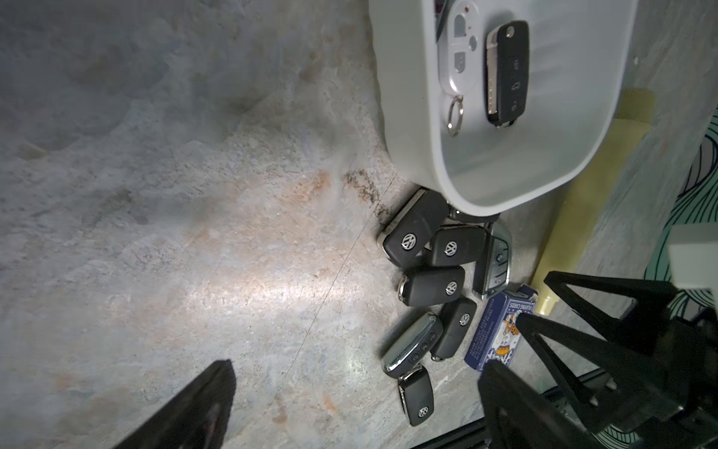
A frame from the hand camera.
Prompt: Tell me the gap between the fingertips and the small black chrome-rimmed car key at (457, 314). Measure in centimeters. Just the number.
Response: 18

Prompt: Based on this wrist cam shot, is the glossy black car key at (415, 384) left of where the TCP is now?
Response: no

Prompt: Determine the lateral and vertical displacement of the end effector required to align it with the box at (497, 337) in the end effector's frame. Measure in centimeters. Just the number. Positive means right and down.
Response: (16, 14)

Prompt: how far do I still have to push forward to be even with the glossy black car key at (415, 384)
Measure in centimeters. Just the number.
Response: 9

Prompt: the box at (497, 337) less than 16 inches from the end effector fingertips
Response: yes

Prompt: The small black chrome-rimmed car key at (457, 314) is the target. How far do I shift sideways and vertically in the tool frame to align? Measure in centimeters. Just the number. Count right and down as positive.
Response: (10, 9)

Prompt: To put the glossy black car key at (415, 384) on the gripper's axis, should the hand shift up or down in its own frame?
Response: down

